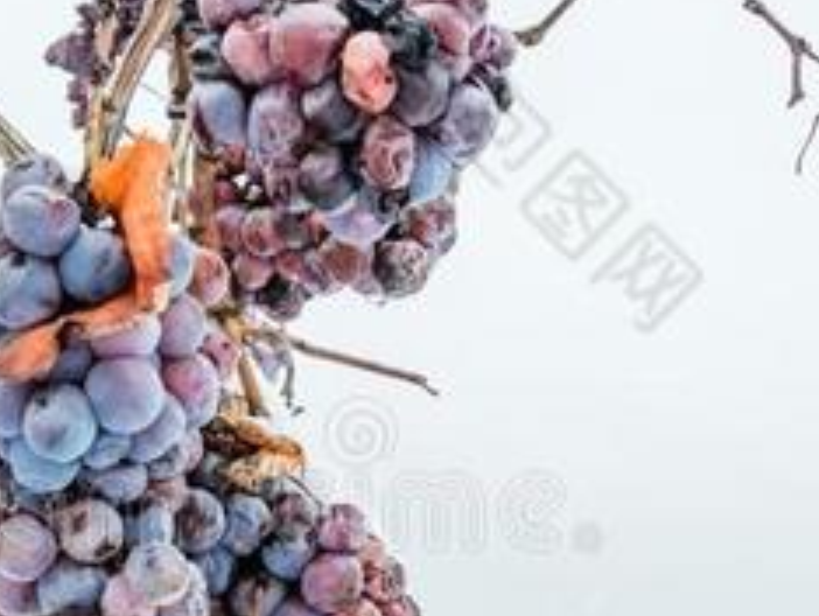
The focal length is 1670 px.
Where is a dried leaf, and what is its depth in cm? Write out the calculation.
Location: (145, 250)
Edges: (33, 379), (166, 145)
Size in the image = sqrt((166 - 33)**2 + (379 - 145)**2) = 269 px
Physical size ~ 4.5 cm
Distance = focal length * physical size / size in the image = 1670 * 4.5 / 269 = 27.9 cm
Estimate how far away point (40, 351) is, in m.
0.28
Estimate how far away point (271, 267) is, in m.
0.40
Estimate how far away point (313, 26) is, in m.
0.34
